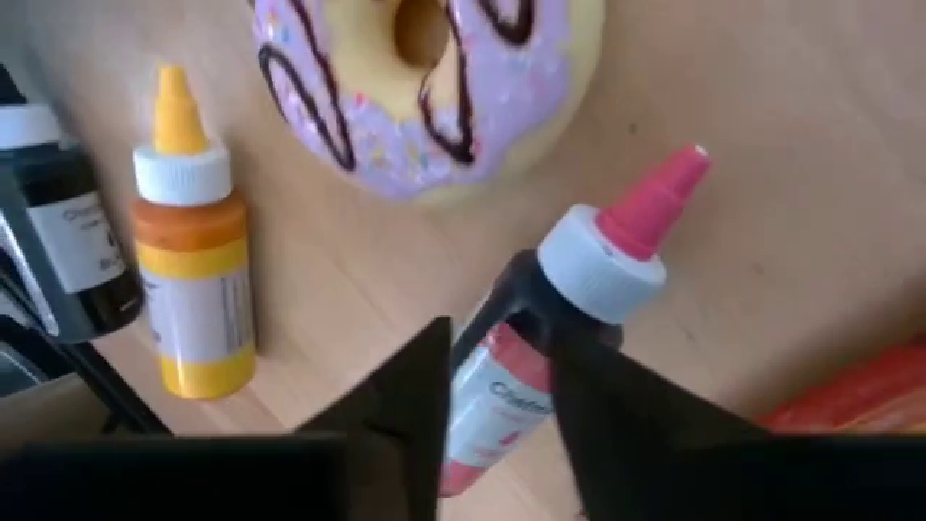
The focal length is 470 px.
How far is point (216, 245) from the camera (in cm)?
15.7
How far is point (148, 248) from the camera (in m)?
0.152
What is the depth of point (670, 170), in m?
0.096
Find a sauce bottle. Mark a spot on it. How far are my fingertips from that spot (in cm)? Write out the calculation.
Where the fingertips would meet: pixel (505, 339), depth ~ 10.9 cm
Sauce bottle: pixel (188, 209), depth ~ 15.0 cm
Forward = object depth - fingertip depth = 15.0 - 10.9 = 4.1 cm
Right of the fingertips ~ -9.8 cm
Down from the fingertips ~ -3.4 cm
Distance = sqrt(forward**2 + right**2 + down**2) = sqrt(4.1**2 + (-9.8)**2 + (-3.4)**2) = 11.2 cm
